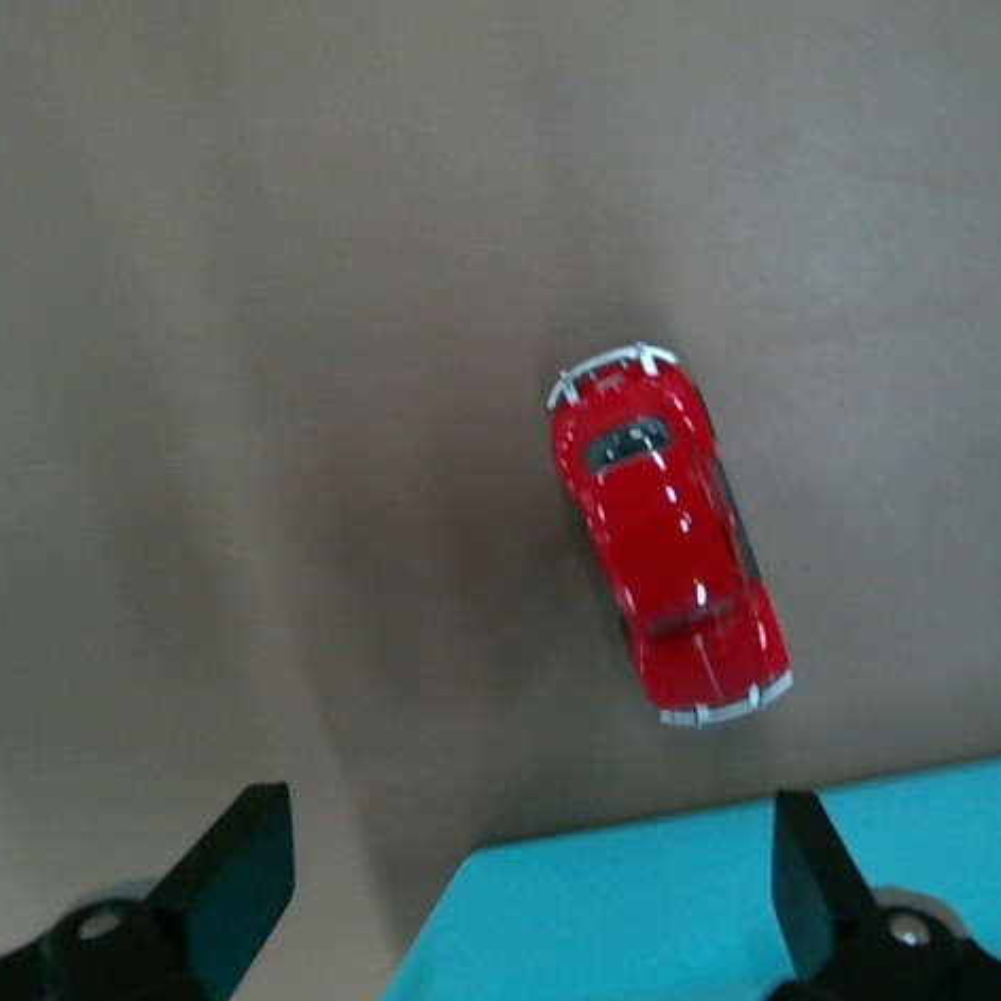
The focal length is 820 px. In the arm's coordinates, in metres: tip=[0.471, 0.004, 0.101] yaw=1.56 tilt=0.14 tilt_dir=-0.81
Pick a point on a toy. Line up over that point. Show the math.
Toy: at (671, 535)
Where the gripper would land: (589, 632)
Offset right in the image ~ 0.026 m
Offset up in the image ~ 0.040 m
Image right, in the arm's axes = (cos(yaw), sin(yaw)) = (cos(1.56), sin(1.56)) = (0.011, 1.000)
Image up, in the arm's axes = (-sin(yaw), cos(yaw)) = (-1.000, 0.011)
Move = offset right * image right + offset up * image up = 0.026 * (0.011, 1.000) + 0.040 * (-1.000, 0.011) = (-0.040, 0.026) m
New position = tip + move = (0.471, 0.004) + (-0.040, 0.026) = (0.431, 0.030) m
Distance to move = sqrt((-0.040)**2 + 0.026**2) = 0.048 m
Lined up before the move (within 0.02 m)? 0.048 >= 0.02, so no
